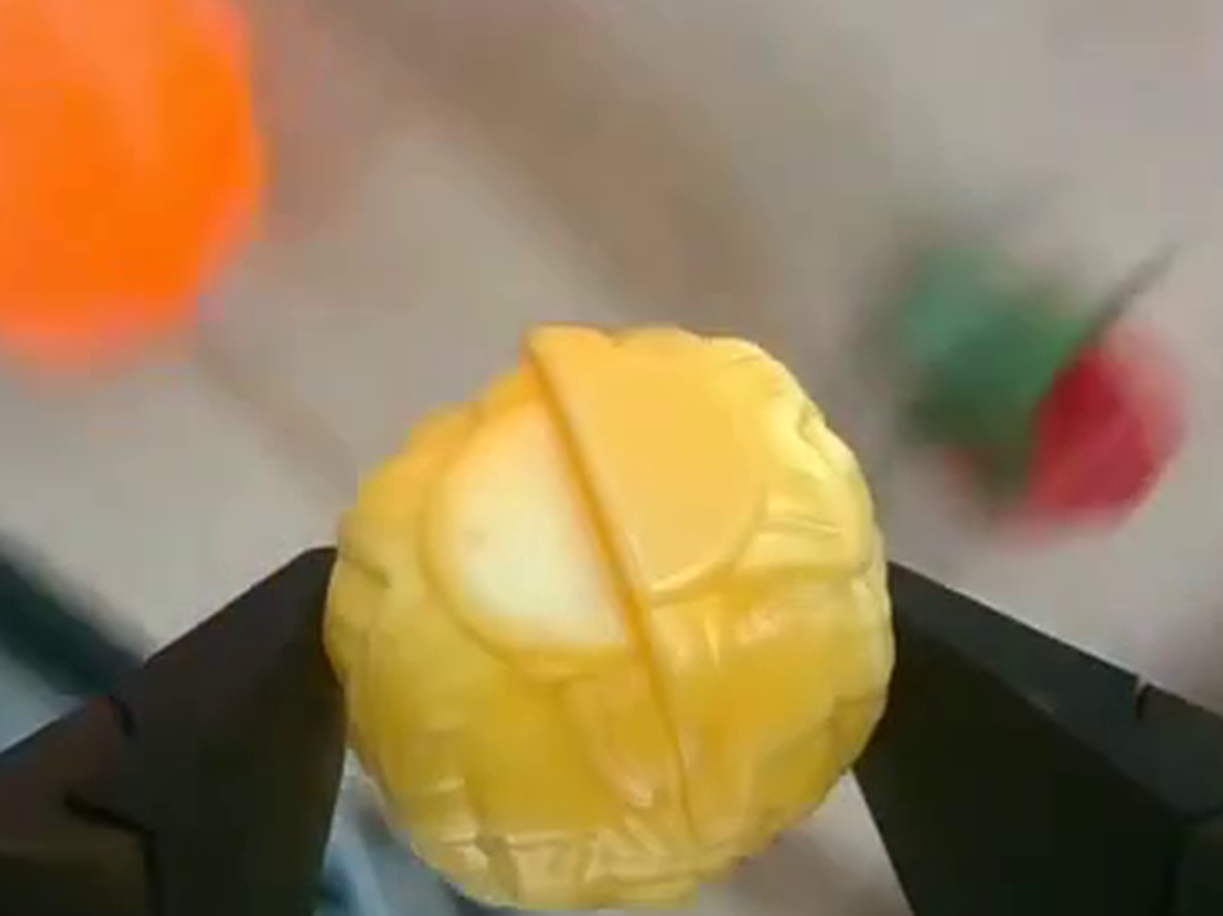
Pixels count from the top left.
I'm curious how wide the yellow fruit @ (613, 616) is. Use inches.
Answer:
1.8in
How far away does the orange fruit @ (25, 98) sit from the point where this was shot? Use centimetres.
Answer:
11.8cm
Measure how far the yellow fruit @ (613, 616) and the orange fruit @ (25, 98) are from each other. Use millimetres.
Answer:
87mm
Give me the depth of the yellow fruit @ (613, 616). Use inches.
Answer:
3.1in
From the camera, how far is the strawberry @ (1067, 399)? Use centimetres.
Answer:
14.0cm
